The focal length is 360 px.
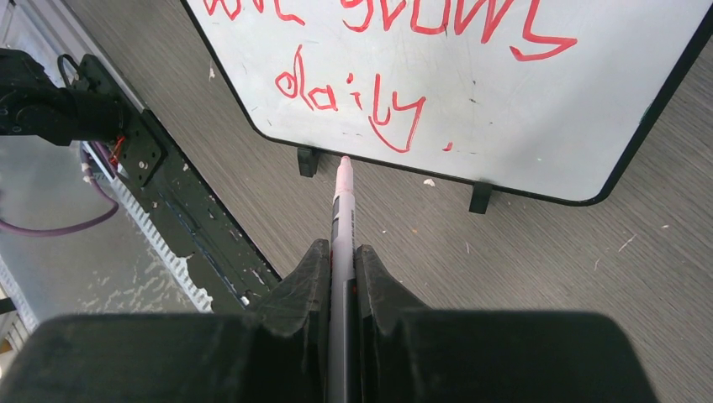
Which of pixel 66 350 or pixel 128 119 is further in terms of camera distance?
pixel 128 119

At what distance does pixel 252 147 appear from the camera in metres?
0.403

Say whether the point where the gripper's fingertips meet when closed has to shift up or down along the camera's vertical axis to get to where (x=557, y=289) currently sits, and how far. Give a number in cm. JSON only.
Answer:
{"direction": "down", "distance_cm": 4.9}

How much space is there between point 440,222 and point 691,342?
7.69 inches

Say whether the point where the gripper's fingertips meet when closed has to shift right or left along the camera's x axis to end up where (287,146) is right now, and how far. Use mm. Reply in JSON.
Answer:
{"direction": "left", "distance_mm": 65}

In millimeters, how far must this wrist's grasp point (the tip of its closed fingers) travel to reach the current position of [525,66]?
138

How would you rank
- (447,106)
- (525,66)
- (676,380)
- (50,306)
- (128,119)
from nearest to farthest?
(525,66) → (447,106) → (676,380) → (128,119) → (50,306)

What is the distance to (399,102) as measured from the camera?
0.247 metres

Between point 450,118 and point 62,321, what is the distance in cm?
23.6

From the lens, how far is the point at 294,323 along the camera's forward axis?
0.230 feet

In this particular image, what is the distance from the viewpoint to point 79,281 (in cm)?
57.4

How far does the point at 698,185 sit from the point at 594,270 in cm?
8.7

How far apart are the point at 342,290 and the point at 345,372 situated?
0.029 meters

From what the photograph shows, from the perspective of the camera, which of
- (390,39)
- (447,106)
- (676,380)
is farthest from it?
(676,380)

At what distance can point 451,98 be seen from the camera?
0.226 m

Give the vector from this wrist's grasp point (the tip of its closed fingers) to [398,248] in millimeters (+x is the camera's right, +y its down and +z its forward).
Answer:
(47, 21, 195)

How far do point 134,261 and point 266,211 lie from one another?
0.812ft

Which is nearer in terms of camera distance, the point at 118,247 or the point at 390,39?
the point at 390,39

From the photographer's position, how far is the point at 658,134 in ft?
0.827

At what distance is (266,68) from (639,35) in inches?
8.94

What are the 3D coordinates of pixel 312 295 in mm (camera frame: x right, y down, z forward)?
(-10, 22, 90)

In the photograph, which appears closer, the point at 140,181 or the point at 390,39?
the point at 390,39

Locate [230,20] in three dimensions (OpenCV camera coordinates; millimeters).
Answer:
(-84, -130, 252)

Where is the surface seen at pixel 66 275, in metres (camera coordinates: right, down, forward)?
(-0.466, 0.114, 0.589)

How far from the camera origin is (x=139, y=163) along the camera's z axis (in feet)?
1.551

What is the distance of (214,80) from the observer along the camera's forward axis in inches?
16.40

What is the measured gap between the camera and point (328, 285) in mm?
110
